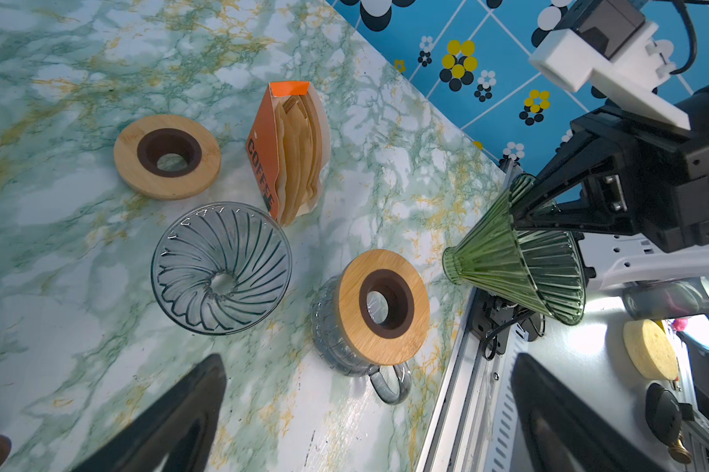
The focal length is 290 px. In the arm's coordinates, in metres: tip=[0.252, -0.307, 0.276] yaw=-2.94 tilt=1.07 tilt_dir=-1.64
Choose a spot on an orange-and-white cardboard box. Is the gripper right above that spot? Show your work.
Orange-and-white cardboard box: at (288, 143)
Where the gripper would land: (249, 385)
Error right in the picture ≈ -0.012 m, ignoring height (the point only appears right of the landing spot because of the viewpoint)
Error up in the picture ≈ 0.217 m
Picture right, in the arm's axes = (cos(yaw), sin(yaw)) = (cos(-2.94), sin(-2.94)) = (-0.980, -0.200)
Picture up, in the arm's axes = (-sin(yaw), cos(yaw)) = (0.200, -0.980)
Move = error right · picture right + error up · picture up = -0.012 · (-0.980, -0.200) + 0.217 · (0.200, -0.980) = (0.055, -0.210) m
Target = tip + move = (0.252, -0.307) + (0.055, -0.210) = (0.307, -0.517) m
Distance to move = √(0.055² + (-0.210)²) = 0.217 m
Lined up (within 0.02 m)? 0.217 ≥ 0.02, so no
